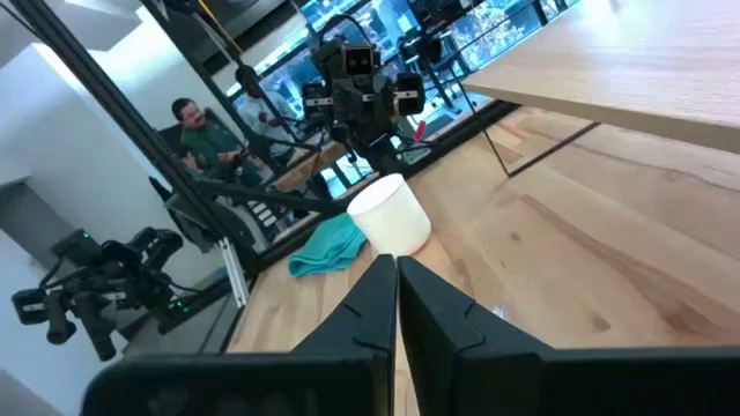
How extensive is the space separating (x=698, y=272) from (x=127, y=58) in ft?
14.446

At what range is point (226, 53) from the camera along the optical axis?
365.6 cm

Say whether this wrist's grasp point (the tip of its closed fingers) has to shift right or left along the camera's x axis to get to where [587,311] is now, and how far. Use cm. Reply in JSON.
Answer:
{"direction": "right", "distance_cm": 15.4}

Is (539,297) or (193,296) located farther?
(193,296)

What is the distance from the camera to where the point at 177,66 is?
3.596m

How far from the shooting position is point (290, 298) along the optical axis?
61.1 centimetres

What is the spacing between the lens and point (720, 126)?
0.136m

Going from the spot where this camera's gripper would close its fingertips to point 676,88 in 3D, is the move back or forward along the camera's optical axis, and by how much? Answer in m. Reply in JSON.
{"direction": "forward", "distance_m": 0.063}

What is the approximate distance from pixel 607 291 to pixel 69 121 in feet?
14.698

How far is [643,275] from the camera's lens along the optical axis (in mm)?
274

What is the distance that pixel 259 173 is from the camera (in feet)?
6.886

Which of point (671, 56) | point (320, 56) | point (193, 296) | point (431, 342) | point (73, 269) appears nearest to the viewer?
point (431, 342)

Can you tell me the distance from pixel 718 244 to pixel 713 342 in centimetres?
8.4

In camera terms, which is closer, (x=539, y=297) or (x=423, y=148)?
(x=539, y=297)

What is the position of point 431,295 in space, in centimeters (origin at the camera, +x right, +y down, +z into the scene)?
(1.4, 1.9, 7.9)

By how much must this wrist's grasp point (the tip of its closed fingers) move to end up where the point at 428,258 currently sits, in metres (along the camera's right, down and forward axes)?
(0.066, 0.046, 0.359)

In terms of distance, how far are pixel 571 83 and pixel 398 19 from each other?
14.888ft

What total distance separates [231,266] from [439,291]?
74.2 centimetres

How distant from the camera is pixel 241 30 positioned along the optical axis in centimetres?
420.5

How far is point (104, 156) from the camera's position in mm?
3614

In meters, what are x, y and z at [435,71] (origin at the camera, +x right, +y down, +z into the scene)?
(0.818, -1.628, 4.495)

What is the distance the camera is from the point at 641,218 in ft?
1.045

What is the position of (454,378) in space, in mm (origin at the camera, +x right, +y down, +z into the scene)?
(15, 29, 63)

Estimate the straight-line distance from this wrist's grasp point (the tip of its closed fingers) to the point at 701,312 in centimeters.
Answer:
23.7

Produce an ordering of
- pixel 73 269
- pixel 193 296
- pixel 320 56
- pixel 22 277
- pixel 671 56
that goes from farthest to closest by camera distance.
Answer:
pixel 22 277 > pixel 193 296 > pixel 73 269 > pixel 320 56 > pixel 671 56

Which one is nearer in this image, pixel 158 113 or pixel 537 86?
pixel 537 86

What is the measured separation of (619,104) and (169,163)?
2.441 feet
